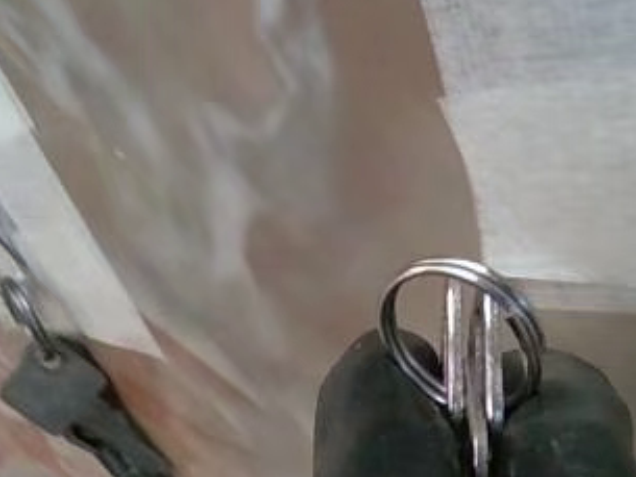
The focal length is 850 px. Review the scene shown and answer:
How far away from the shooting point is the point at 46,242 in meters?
0.228

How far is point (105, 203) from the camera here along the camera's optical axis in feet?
0.643

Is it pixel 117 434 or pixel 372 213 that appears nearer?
pixel 372 213

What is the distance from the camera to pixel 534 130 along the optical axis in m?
0.108

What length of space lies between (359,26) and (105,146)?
0.269ft

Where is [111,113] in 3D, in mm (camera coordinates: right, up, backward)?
(-41, 24, -175)

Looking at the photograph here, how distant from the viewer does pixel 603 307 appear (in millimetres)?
114

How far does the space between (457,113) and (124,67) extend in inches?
2.95

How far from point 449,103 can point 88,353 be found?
0.168 metres

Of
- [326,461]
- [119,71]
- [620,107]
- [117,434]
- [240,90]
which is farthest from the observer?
[117,434]

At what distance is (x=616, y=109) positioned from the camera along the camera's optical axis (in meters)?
0.099

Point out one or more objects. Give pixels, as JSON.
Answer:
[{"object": "key ring", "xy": [459, 325]}]

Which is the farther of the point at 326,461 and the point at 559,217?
the point at 559,217

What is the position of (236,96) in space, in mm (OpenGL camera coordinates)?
(-14, 24, -146)

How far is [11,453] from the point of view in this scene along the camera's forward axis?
0.379 meters

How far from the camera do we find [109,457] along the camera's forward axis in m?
0.263

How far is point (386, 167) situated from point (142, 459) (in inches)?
6.43

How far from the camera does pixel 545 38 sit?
0.101 metres
